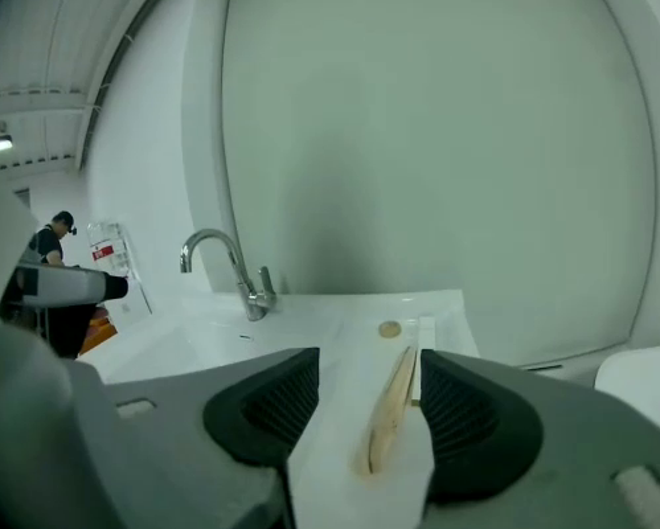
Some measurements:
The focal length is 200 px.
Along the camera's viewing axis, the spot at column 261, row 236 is 716 millimeters out.
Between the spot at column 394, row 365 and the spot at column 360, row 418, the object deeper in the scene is the spot at column 394, row 365.
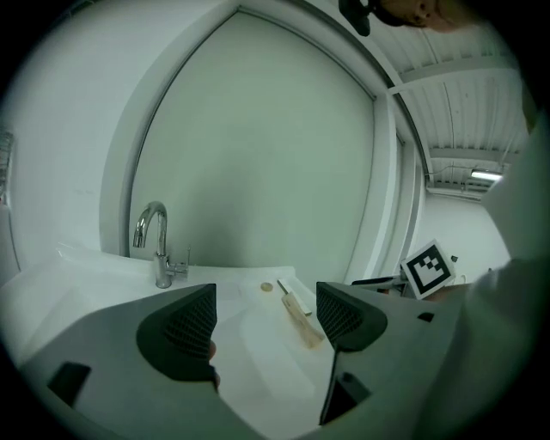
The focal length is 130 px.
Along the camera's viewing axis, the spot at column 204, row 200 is 501 millimeters out.
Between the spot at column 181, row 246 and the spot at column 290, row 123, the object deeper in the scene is the spot at column 290, row 123.
